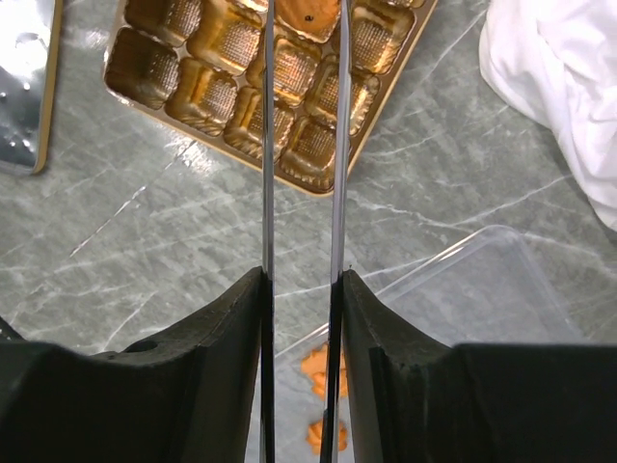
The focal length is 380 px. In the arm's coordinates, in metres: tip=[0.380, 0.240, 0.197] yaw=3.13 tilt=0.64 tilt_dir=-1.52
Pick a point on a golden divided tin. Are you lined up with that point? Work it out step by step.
Golden divided tin: pixel (185, 58)
Where the gripper would land if lowered vertically: (321, 200)
Error right in the picture ≈ -0.097 m
Error up in the picture ≈ 0.110 m
Picture right, in the arm's axes = (cos(yaw), sin(yaw)) = (cos(3.13), sin(3.13)) = (-1.000, 0.012)
Picture up, in the arm's axes = (-sin(yaw), cos(yaw)) = (-0.012, -1.000)
Move = error right · picture right + error up · picture up = -0.097 · (-1.000, 0.012) + 0.110 · (-0.012, -1.000) = (0.096, -0.111) m
Target = tip + move = (0.380, 0.240) + (0.096, -0.111) = (0.476, 0.129) m
Length of the move = √(0.096² + (-0.111)²) = 0.147 m
Lined up (within 0.02 m)? 0.147 ≥ 0.02, so no
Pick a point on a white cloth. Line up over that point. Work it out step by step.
White cloth: pixel (547, 50)
Where the gripper would land if lowered vertically: (321, 200)
Error right in the picture ≈ 0.159 m
Error up in the picture ≈ 0.111 m
Picture right, in the arm's axes = (cos(yaw), sin(yaw)) = (cos(3.13), sin(3.13)) = (-1.000, 0.012)
Picture up, in the arm's axes = (-sin(yaw), cos(yaw)) = (-0.012, -1.000)
Move = error right · picture right + error up · picture up = 0.159 · (-1.000, 0.012) + 0.111 · (-0.012, -1.000) = (-0.160, -0.109) m
Target = tip + move = (0.380, 0.240) + (-0.160, -0.109) = (0.220, 0.131) m
Length of the move = √((-0.160)² + (-0.109)²) = 0.194 m
Lined up before the move (within 0.02 m)? 0.194 ≥ 0.02, so no
